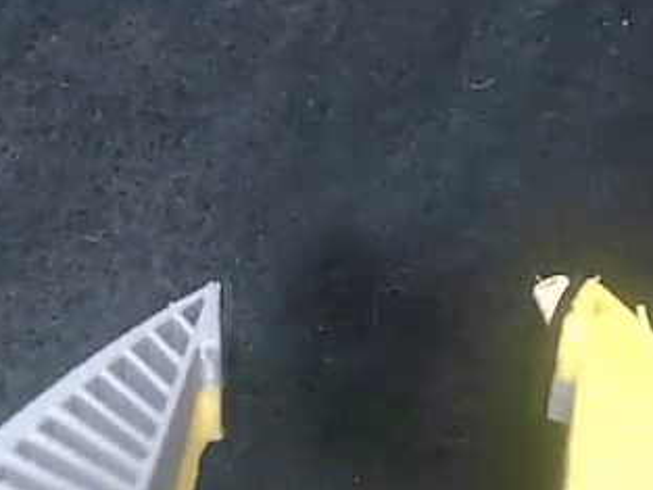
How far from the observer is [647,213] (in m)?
0.147

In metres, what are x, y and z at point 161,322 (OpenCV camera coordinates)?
(-0.021, 0.010, 0.120)

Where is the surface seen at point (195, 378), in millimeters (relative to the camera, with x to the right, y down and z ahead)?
(-16, 16, 114)

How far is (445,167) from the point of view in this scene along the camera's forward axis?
0.144 m

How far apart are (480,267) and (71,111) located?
0.066 m

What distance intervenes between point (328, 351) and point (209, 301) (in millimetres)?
28

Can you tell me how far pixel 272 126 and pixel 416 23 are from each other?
2.6 cm

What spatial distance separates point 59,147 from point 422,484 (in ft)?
0.249

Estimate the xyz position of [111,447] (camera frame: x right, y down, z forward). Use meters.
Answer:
(-0.022, 0.021, 0.099)

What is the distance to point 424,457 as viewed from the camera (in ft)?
0.492

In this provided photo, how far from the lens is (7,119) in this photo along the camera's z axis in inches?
5.46

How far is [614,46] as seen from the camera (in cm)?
14.3

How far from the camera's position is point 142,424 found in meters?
0.103

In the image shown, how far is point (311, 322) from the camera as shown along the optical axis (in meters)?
0.146

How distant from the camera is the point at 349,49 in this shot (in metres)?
0.140

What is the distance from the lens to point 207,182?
0.142 metres

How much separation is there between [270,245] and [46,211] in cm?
3.3
